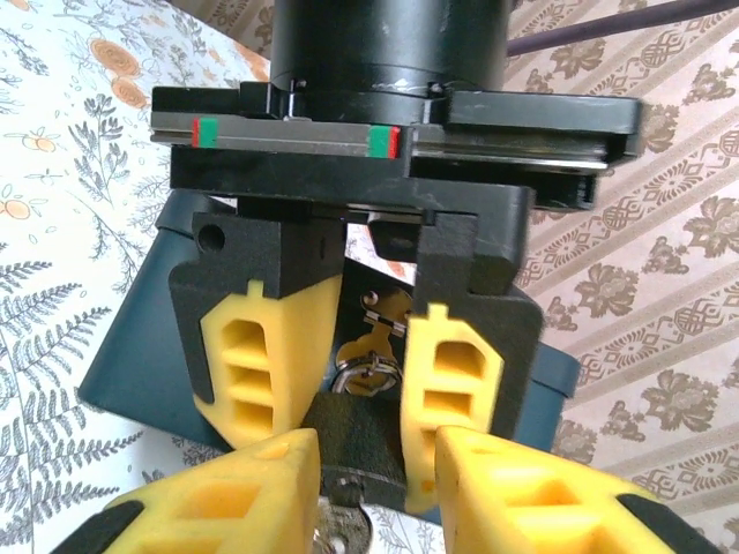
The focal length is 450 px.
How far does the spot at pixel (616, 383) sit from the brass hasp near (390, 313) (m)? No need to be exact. about 0.48 m
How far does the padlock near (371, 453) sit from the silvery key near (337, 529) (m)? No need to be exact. about 0.02 m
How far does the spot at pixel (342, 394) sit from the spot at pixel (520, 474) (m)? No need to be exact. about 0.07 m
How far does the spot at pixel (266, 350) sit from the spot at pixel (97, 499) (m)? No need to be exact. about 0.16 m
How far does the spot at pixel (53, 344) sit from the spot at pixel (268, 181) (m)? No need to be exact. about 0.20 m
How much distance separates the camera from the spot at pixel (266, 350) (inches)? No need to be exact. about 4 in
